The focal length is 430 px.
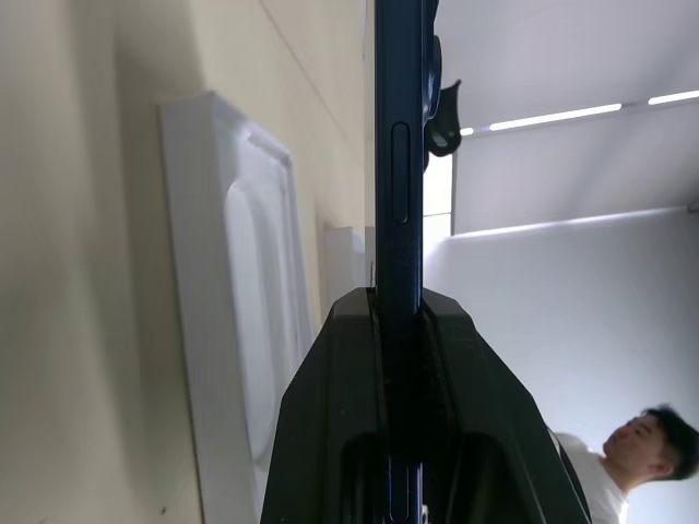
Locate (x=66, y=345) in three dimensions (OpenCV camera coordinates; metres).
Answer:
(-0.077, 0.022, 0.114)

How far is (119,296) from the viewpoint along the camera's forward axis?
13.6 centimetres

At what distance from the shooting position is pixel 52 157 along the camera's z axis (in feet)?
0.385

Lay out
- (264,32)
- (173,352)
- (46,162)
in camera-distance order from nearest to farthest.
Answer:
(46,162) → (173,352) → (264,32)

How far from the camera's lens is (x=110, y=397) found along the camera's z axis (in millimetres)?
128

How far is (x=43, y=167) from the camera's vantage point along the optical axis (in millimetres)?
114

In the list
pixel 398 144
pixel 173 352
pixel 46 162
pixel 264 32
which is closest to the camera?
pixel 398 144

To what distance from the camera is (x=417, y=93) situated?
0.251 ft

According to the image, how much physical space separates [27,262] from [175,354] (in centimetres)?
6.6

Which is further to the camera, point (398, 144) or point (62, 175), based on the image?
point (62, 175)

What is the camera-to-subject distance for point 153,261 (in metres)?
0.155

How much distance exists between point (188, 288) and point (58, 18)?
9.6 centimetres

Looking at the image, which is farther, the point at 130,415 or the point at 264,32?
the point at 264,32

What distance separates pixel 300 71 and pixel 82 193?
0.316m

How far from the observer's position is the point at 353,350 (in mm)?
69

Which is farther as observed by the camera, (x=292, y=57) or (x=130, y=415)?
(x=292, y=57)

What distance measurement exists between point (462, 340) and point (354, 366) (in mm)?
19

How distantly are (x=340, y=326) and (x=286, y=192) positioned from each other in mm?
233

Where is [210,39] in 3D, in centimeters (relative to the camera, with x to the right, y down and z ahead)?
(-7.4, -11.9, 22.4)

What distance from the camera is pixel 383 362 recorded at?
0.079 metres

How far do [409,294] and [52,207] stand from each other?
0.101m

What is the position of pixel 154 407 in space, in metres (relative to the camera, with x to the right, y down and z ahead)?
(-0.067, 0.049, 0.146)

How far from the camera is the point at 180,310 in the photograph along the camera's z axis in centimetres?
16.7
